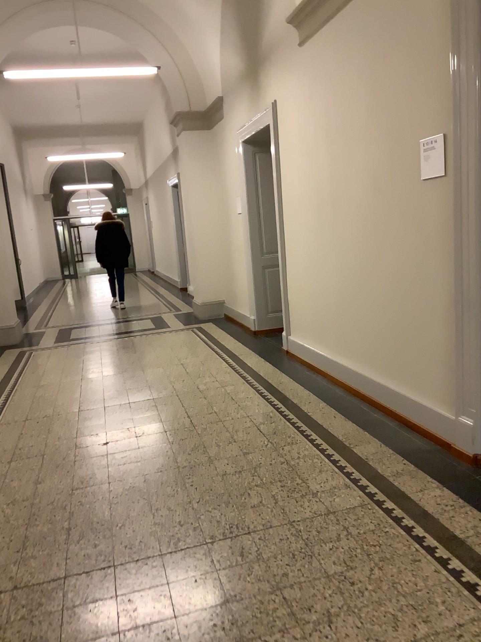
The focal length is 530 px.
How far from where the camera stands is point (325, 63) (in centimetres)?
401

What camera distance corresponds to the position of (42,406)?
14.8 ft

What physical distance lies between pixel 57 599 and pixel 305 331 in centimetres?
333

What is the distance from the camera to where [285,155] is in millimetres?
4945

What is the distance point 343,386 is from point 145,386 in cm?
178

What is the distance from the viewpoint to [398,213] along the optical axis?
3281 millimetres

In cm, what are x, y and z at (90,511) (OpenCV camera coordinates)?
(-75, 100, 269)

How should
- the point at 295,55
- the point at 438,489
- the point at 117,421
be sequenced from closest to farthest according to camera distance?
1. the point at 438,489
2. the point at 117,421
3. the point at 295,55

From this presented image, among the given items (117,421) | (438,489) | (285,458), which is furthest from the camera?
(117,421)

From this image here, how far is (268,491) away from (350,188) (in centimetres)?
222

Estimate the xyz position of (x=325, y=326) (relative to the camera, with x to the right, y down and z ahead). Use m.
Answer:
(0.74, 0.10, 4.58)

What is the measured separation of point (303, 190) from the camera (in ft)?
15.3

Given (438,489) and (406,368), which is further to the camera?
(406,368)

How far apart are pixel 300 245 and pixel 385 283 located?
1.40 m

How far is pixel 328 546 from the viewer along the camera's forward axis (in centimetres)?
225

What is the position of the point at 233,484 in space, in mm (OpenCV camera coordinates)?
(-34, 914, 2869)

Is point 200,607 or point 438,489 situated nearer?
point 200,607

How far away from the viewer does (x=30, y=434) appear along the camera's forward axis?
3.88 metres

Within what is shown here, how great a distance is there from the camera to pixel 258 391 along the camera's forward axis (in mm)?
4379

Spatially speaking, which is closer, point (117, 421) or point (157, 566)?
point (157, 566)

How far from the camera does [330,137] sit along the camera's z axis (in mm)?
4059

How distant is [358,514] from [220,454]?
104 centimetres

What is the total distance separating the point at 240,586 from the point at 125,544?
2.03ft
